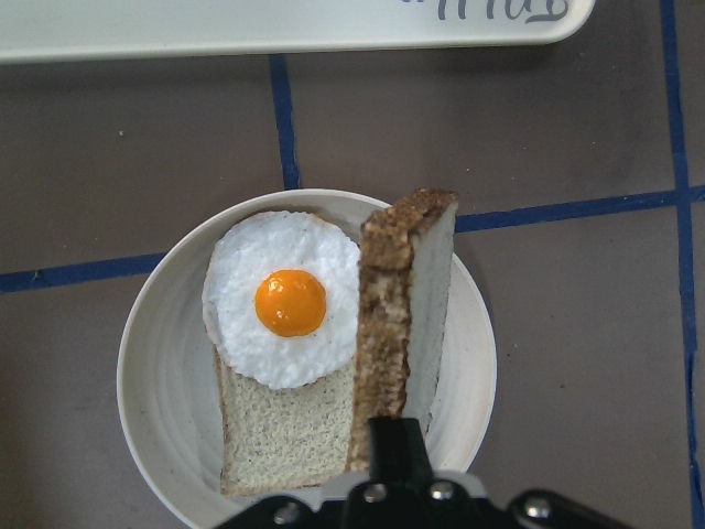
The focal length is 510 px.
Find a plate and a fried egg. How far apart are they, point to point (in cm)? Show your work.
Plate: at (167, 390), depth ≈ 27.0 cm
Fried egg: at (280, 287), depth ≈ 25.5 cm
Offset in the image plane ≈ 8.3 cm
Depth offset = 27.0 - 25.5 = 1.5 cm
Total distance = √(offset in the image plane² + depth offset²) = √(8.3² + 1.5²) = 8.4 cm
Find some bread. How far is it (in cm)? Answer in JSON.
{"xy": [408, 237], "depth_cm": 15.7}
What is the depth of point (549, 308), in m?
0.314
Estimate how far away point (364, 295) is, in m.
0.160
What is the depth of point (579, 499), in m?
0.326
